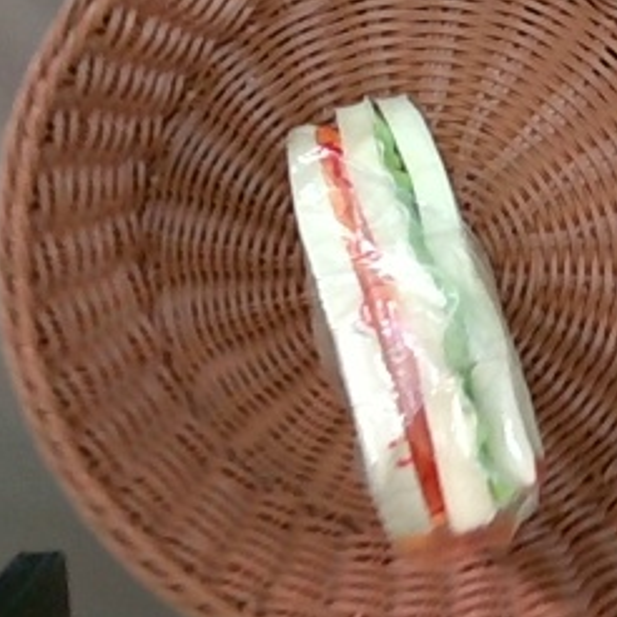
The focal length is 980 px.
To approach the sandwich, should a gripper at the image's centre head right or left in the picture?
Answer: right
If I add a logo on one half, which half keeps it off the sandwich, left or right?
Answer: left
